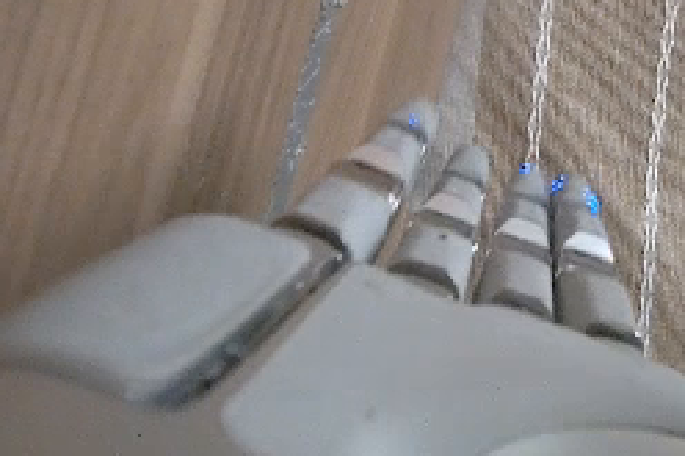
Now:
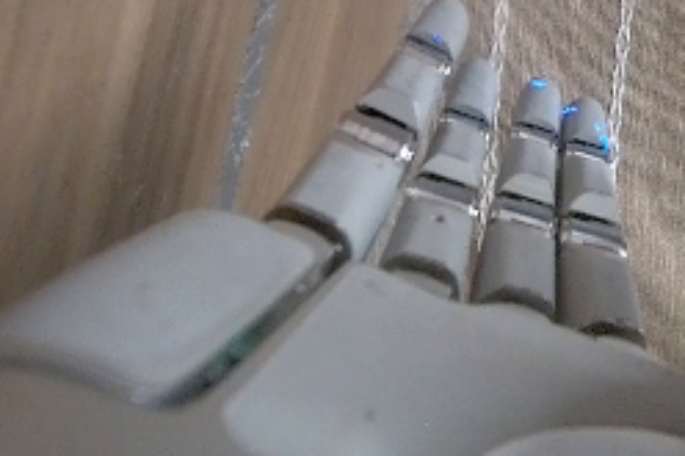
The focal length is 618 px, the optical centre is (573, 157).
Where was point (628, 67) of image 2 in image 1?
[672, 93]
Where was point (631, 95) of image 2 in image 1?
[675, 120]
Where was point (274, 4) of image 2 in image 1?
[332, 18]
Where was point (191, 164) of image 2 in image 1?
[250, 163]
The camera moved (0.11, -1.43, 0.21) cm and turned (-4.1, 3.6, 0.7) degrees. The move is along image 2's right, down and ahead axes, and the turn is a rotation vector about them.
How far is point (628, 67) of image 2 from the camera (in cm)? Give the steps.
Same point in image 1: (672, 93)
Lens distortion: small, but non-square pixels can throw off triangulation
Depth ≈ 51.5 cm
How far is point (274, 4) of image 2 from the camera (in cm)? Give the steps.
Same point in image 1: (332, 18)
Lens distortion: small, but non-square pixels can throw off triangulation
Depth ≈ 25.1 cm
